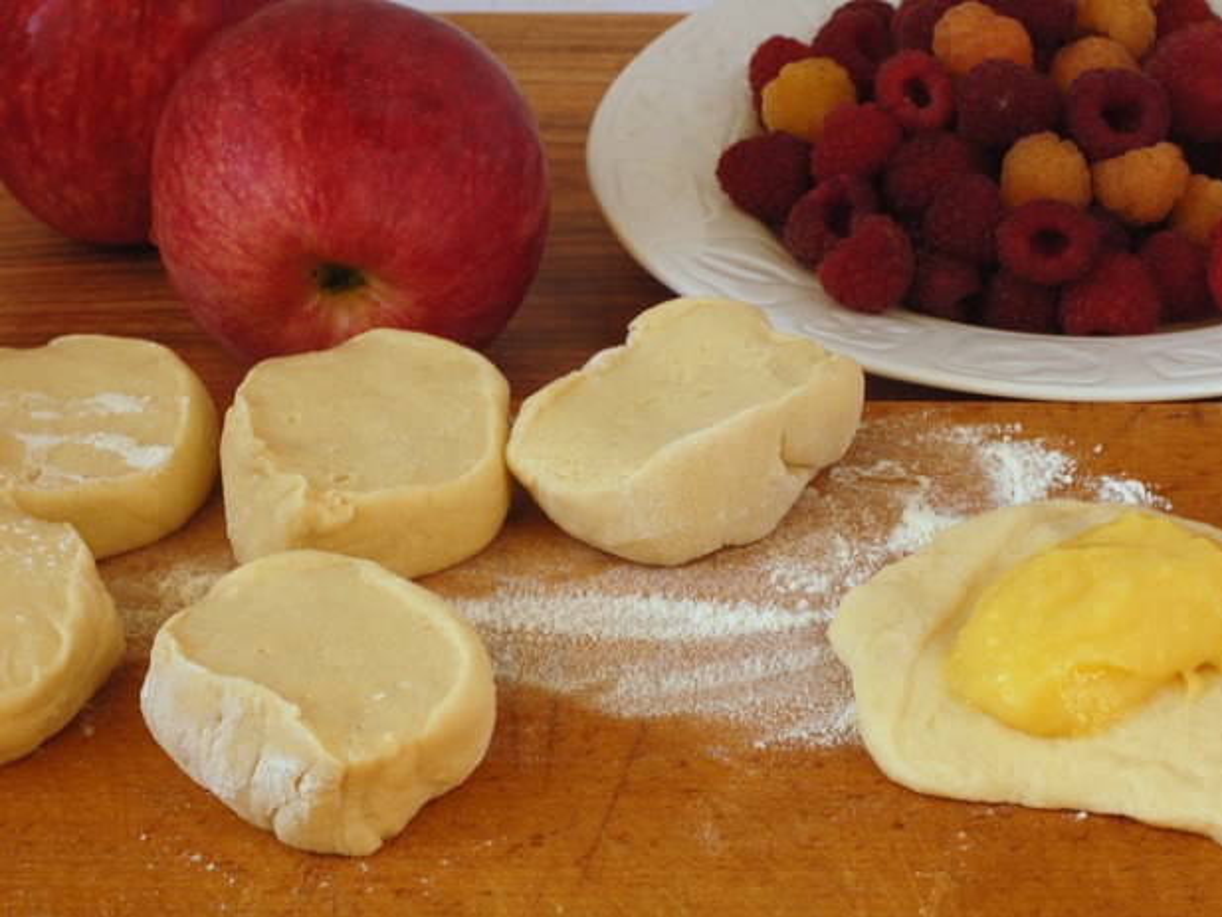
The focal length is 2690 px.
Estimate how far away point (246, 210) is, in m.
0.564
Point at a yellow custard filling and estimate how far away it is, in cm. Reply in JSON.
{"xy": [1112, 626], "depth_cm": 48.4}
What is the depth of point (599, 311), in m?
0.639
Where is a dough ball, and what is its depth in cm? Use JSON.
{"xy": [1151, 747], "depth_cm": 47.8}
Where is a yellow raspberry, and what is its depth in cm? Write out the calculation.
Position in the image: (1044, 171)
Endpoints: (1001, 171), (1088, 175)
Size in the image = sqrt((1088 - 1001)**2 + (175 - 171)**2) = 87 px
Physical size ~ 2.0 cm
Depth = focal length * physical size / size in the image = 2690 * 2.0 / 87 = 61.8 cm
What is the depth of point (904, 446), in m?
0.559
